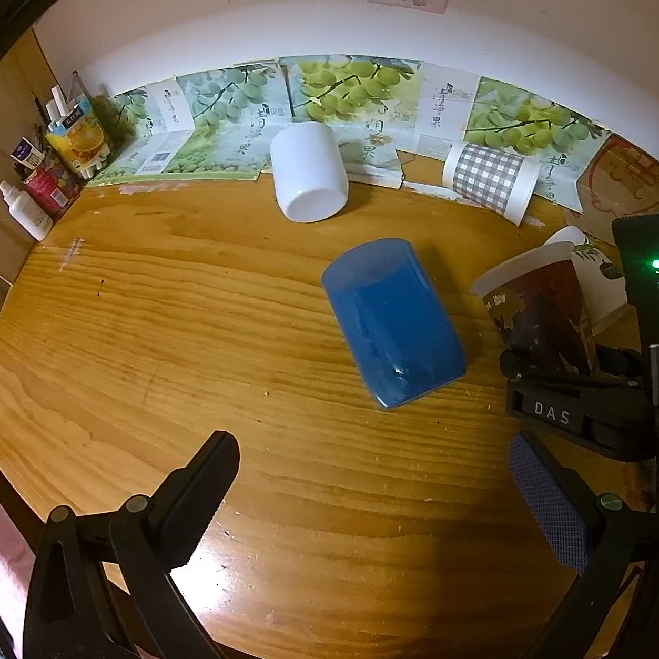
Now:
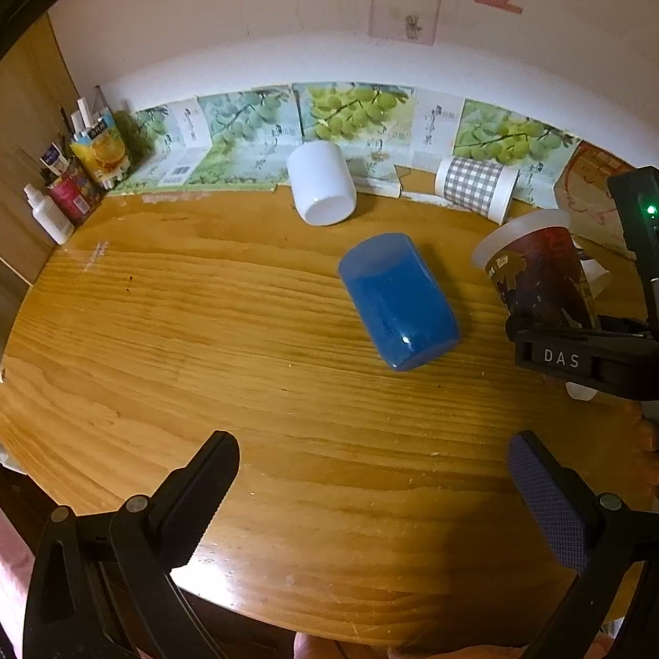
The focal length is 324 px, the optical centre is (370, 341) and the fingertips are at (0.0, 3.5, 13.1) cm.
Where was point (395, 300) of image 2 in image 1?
[388, 319]
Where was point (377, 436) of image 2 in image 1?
[365, 479]
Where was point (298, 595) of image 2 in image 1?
[278, 633]
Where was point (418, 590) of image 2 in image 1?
[404, 635]
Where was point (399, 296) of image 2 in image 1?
[394, 315]
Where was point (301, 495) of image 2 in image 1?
[280, 538]
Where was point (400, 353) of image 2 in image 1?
[389, 385]
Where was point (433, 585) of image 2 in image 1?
[419, 630]
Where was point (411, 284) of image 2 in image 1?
[407, 301]
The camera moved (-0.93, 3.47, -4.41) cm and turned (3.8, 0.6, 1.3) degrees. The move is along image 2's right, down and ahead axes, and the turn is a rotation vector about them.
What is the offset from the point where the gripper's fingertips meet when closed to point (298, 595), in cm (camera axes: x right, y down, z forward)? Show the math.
Same point in image 1: (278, 633)
Lens distortion: too large to triangulate
Depth ≈ 19.5 cm
Right of the camera ≈ -5.7 cm
Down from the camera ≈ 20.2 cm
Offset = (right, down, depth) - fingertips = (-5.7, 20.2, 19.5) - (0.0, 3.5, 13.1) = (-5.7, 16.7, 6.4) cm
Is that point where the fingertips would close? no
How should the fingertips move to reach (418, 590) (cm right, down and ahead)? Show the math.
Same point in image 1: (404, 635)
Lens distortion: too large to triangulate
Depth ≈ 19.9 cm
Right of the camera ≈ 3.8 cm
Down from the camera ≈ 19.8 cm
Offset = (right, down, depth) - fingertips = (3.8, 19.8, 19.9) - (0.0, 3.5, 13.1) = (3.8, 16.3, 6.8) cm
Is that point where the fingertips would close? no
